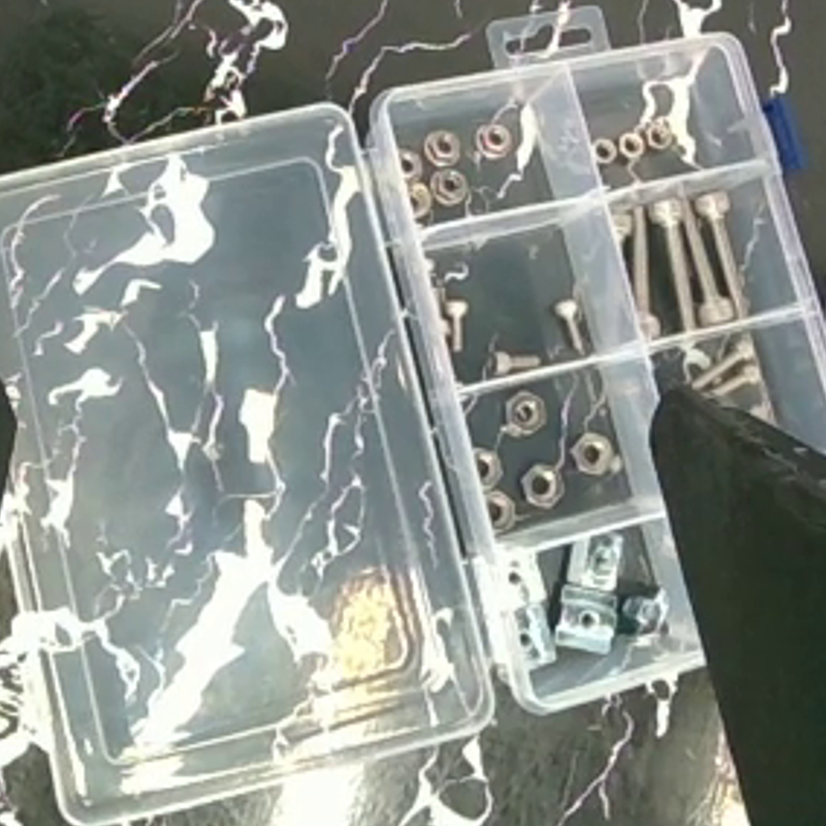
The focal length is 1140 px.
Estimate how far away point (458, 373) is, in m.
0.39
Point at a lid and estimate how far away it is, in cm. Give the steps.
Position in the image: (237, 536)
Opposite edges: (141, 147), (282, 774)
Size in pixels = √((282 − 141)² + (774 − 147)²) = 643 px
Physical size ≈ 20.9 cm
Depth = focal length × physical size / size in pixels = 1140 × 20.9 / 643 = 37.1 cm
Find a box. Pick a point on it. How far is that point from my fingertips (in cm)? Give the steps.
Where the fingertips would meet: pixel (332, 420), depth ≈ 14.9 cm
Box: pixel (315, 501), depth ≈ 37.5 cm
Ahead = object depth − fingertip depth = 37.5 − 14.9 = 22.6 cm
Right of the fingertips ≈ -0.9 cm
Down from the fingertips ≈ 5.6 cm
Distance = √(ahead² + right² + down²) = √(22.6² + (-0.9)² + 5.6²) = 23.3 cm
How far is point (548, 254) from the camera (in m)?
0.40
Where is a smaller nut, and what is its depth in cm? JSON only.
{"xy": [539, 481], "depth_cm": 38.6}
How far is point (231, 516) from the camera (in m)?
0.37
